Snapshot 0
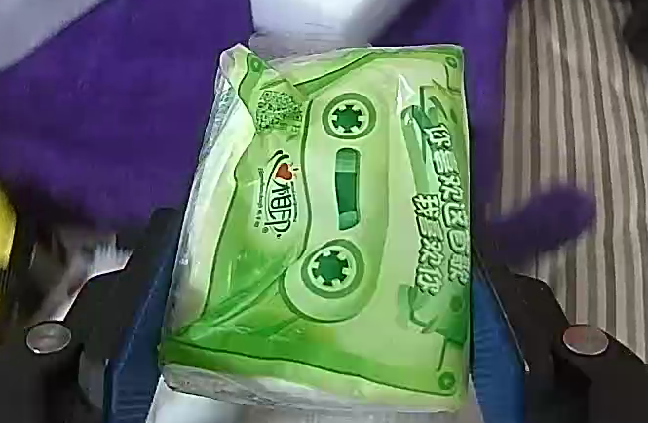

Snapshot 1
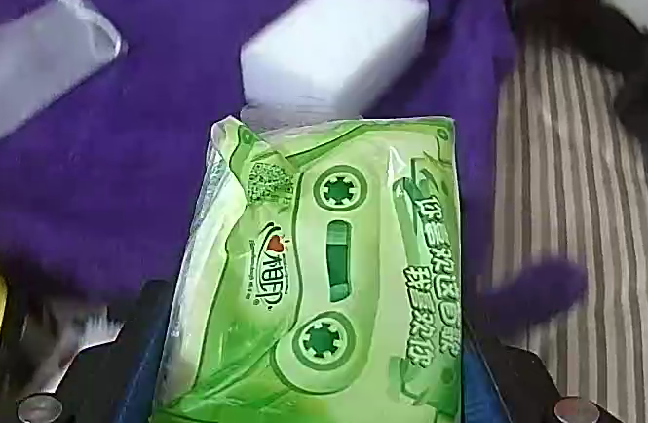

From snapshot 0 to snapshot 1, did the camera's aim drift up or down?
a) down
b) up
b)
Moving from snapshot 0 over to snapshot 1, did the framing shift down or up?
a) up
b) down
a)
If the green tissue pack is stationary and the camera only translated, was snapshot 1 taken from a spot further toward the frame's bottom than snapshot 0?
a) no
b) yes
a)
